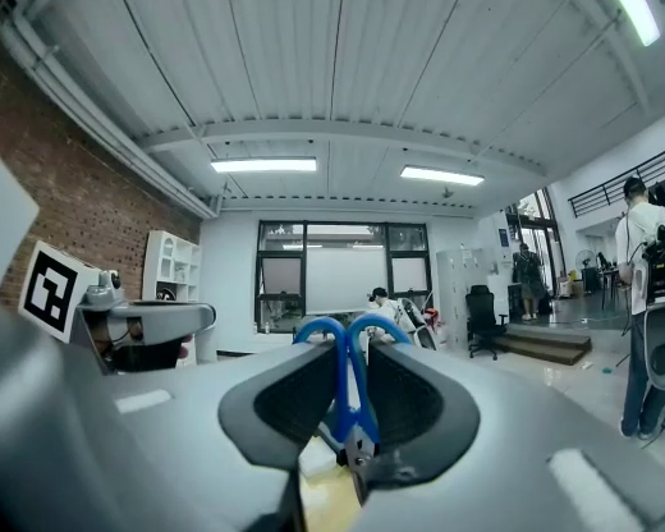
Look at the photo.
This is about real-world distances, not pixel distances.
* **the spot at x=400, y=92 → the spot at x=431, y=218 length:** 282 cm
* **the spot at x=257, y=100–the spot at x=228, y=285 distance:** 293 cm
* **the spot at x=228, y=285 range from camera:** 329 cm
